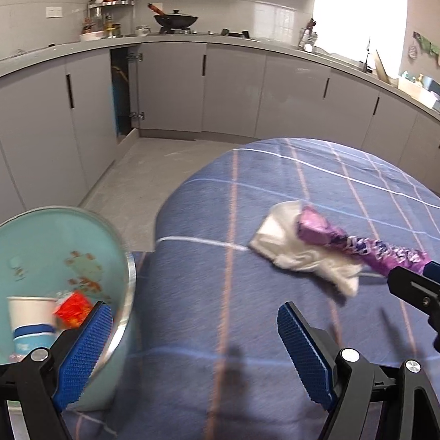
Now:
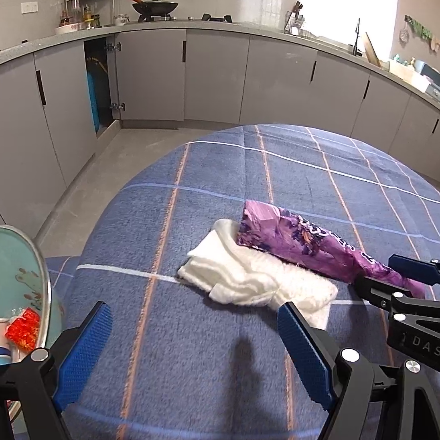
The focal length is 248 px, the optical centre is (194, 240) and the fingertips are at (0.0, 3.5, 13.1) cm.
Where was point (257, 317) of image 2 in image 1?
[308, 280]
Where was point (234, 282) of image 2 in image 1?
[293, 253]
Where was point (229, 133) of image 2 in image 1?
[265, 143]
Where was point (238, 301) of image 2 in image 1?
[295, 267]
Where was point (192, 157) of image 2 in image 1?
[241, 160]
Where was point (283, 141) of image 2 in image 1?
[310, 153]
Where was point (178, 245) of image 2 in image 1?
[244, 225]
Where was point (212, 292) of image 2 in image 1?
[276, 259]
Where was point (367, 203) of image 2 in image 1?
[380, 206]
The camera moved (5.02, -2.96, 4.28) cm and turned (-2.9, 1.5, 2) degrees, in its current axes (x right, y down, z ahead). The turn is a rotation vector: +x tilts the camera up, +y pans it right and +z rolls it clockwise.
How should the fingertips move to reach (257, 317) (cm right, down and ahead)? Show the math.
Same point in image 1: (308, 280)
Lens distortion: large, but it mostly cancels out here
With the camera's turn undone = (308, 280) rotated by (2.9, -1.5, -2) degrees = (301, 263)
Parallax in y = 263 − 317 = -54 px
Pixels from centre = 263 − 240 = 23 px
Depth = (focal length × move down − pixels from centre × move ahead) / parallax = (248 × (-2.96) − 23 × 4.28) / (-54) = (-734.08 − 98.44) / (-54) = -832.52 / (-54) = 15.4 cm
Right of the camera ≈ 4.2 cm
Down from the camera ≈ 5.1 cm
From the fingertips = (right, down, depth) − fingertips = (4.2, 5.1, 15.4) − (0.0, 3.5, 13.1) = (4.2, 1.6, 2.3) cm
Would the fingertips close on that exact spot? no
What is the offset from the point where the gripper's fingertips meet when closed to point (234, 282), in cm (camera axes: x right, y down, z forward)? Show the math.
Same point in image 1: (293, 253)
Lens distortion: too large to triangulate
Depth by eye ≈ 14.3 cm
Right of the camera = (x − centre x) × depth / focal length = (234 − 194) × 14.3 / 248 = 2.3 cm
Down from the camera = (y − centre y) × depth / focal length = (282 − 240) × 14.3 / 248 = 2.4 cm
From the fingertips = (right, down, depth) − fingertips = (2.3, 2.4, 14.3) − (0.0, 3.5, 13.1) = (2.3, -1.1, 1.2) cm
Would the fingertips close on that exact spot? maybe
